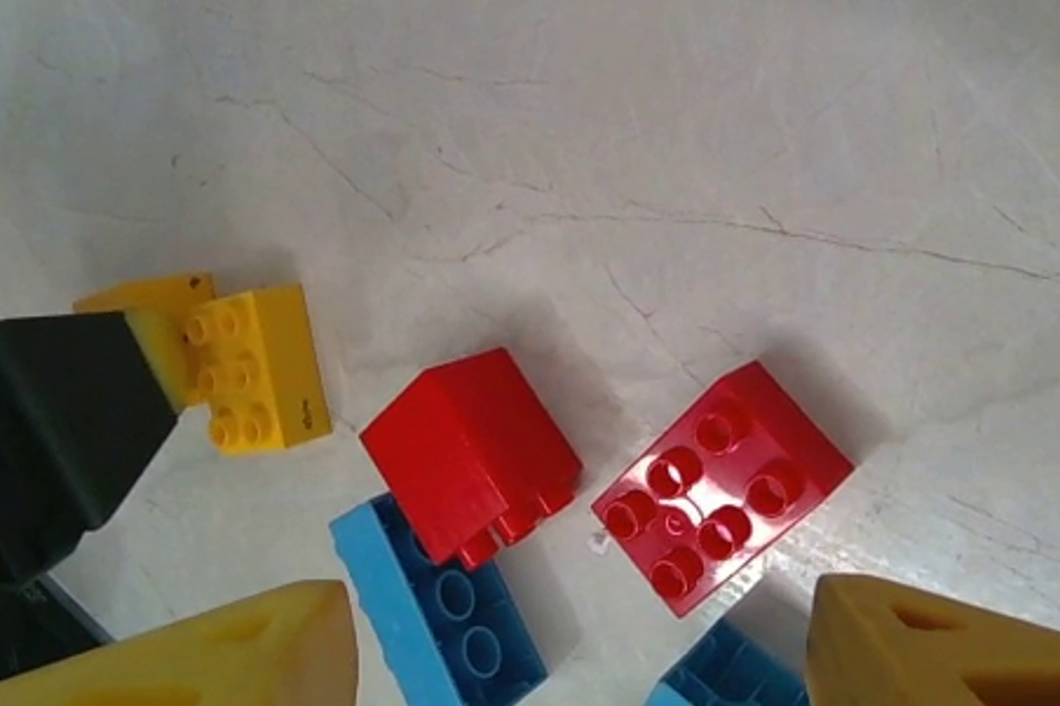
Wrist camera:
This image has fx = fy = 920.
To have a horizontal scan of the image reach the small blue plastic brick at (458, 648) only after the yellow lego at (254, 362), should it begin at the right or left edge?

left

If a laser dot intended for the small blue plastic brick at (458, 648) fell on the yellow lego at (254, 362), would the dot be off to the left or right of where it should be?

left

